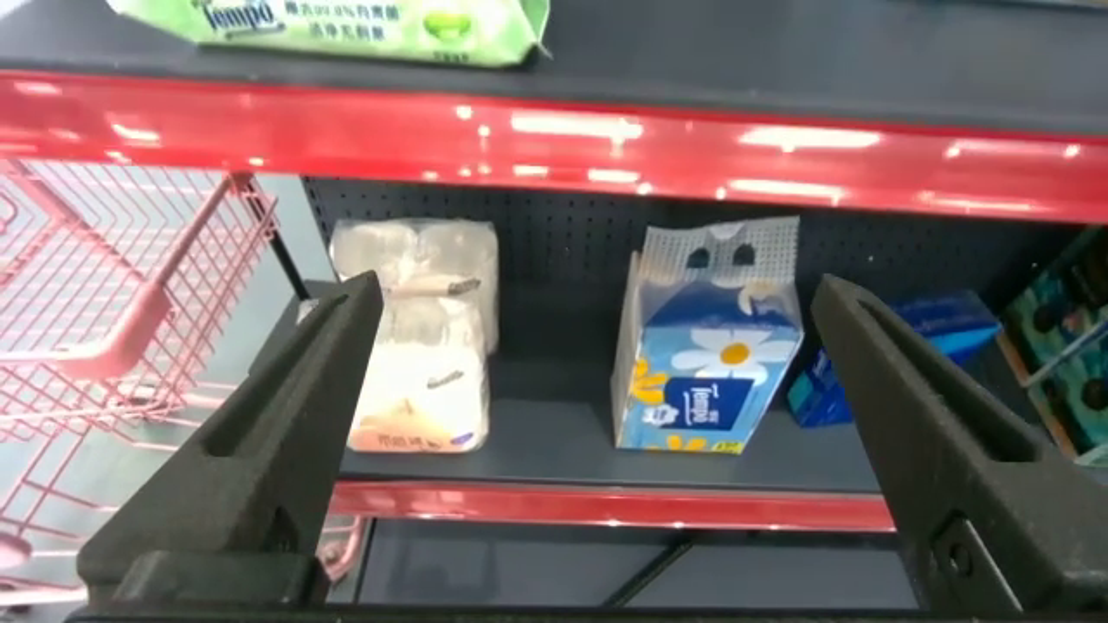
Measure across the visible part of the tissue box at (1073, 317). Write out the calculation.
Actual size ≈ 9.4 cm
Opposite edges: (1035, 277), (1095, 340)
Size in pixels = √((1095 - 1035)² + (340 - 277)²) = 87 px
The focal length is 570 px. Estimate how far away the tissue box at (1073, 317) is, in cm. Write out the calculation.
Distance = focal length × actual size / size in pixels = 570 × 9.4 / 87 = 61.6 cm
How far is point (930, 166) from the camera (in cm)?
26.2
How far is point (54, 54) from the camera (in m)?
0.269
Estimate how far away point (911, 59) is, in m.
0.298
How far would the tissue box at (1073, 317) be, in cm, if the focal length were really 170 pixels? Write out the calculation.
Distance = focal length × actual size / size in pixels = 170 × 9.4 / 87 = 18.4 cm
